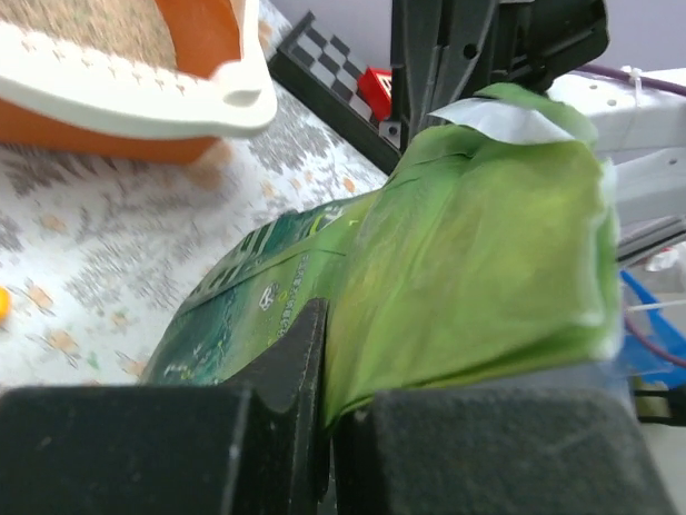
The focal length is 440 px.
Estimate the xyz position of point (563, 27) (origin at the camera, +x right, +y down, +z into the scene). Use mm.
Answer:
(147, -154, 293)

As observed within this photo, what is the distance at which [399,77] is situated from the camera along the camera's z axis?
27.6cm

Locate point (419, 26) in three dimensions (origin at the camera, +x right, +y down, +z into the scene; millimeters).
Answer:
(43, -128, 242)

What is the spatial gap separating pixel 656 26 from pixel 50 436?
0.766m

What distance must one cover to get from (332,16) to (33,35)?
1.776 feet

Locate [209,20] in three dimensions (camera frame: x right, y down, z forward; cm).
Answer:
(-13.3, -23.7, 42.9)

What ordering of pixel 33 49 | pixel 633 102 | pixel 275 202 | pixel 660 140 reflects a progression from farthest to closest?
1. pixel 275 202
2. pixel 660 140
3. pixel 633 102
4. pixel 33 49

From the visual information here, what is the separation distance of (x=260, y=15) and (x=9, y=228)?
0.499 metres

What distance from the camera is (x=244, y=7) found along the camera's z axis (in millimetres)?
371

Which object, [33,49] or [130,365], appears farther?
[130,365]

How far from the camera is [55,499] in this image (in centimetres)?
2.8

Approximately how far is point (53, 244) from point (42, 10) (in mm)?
213

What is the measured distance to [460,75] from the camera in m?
0.233

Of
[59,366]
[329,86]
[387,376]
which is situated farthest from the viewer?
[329,86]

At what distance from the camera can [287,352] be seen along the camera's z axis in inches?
3.81

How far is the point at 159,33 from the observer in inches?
18.63

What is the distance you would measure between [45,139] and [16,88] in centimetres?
10.0

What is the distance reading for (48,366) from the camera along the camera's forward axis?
0.931 feet

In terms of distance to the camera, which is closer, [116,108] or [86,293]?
[116,108]

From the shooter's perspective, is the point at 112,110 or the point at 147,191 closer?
the point at 112,110

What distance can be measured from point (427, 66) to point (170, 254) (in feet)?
0.862

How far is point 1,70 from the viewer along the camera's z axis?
0.772ft

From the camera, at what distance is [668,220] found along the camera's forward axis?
2.188 feet
